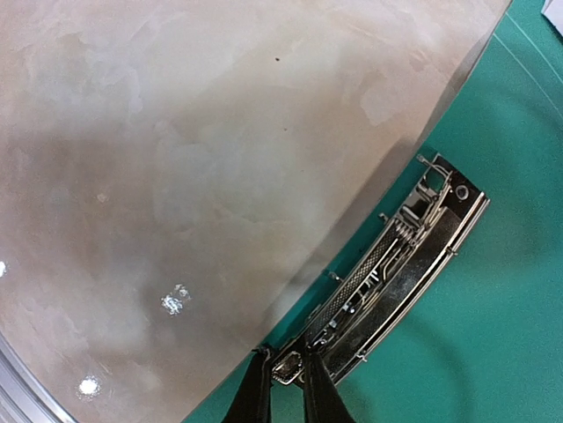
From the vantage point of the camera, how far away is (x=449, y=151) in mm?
98

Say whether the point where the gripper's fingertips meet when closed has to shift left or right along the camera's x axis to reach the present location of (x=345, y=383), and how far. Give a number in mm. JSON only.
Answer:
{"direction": "right", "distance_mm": 23}

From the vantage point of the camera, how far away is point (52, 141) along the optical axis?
0.10 metres

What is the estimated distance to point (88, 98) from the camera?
3.74 inches

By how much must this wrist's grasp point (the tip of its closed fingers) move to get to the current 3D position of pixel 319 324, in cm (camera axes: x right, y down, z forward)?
(1.1, -1.5, 0.0)

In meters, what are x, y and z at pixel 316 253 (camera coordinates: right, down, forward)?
(0.011, 0.014, 0.099)

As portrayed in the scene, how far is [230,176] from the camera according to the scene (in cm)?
9.8

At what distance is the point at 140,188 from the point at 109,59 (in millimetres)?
55

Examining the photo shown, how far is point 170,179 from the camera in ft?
0.32

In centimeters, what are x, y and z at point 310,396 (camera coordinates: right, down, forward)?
(0.7, 5.0, 7.0)

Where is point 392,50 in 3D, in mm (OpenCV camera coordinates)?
(41, -60, 97)

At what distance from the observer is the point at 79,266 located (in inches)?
3.85

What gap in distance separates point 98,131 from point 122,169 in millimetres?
19

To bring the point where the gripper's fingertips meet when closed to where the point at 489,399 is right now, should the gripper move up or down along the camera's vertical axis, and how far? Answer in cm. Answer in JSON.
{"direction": "down", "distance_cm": 4.0}

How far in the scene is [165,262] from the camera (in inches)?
3.87

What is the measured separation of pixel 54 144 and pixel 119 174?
0.04m

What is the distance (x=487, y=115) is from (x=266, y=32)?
0.09m

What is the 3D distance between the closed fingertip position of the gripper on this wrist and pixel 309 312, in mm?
20

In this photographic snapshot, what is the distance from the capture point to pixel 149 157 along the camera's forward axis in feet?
0.32

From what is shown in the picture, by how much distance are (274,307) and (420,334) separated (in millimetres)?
57

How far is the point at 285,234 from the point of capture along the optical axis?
9.9 centimetres

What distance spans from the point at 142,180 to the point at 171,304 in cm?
4.5
